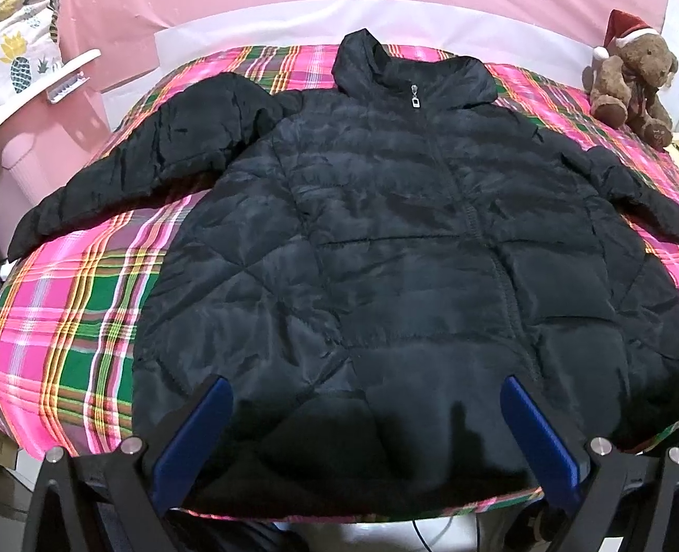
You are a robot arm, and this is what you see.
pixel column 353, row 325 distance to camera = 19.8 cm
pixel column 396, row 43 distance from viewpoint = 74.3 cm
range to pixel column 558, row 143 = 37.7 cm
pixel column 461, row 266 distance to camera = 21.7 cm
distance from pixel column 402, row 268 to pixel column 558, row 143 = 38.4 cm
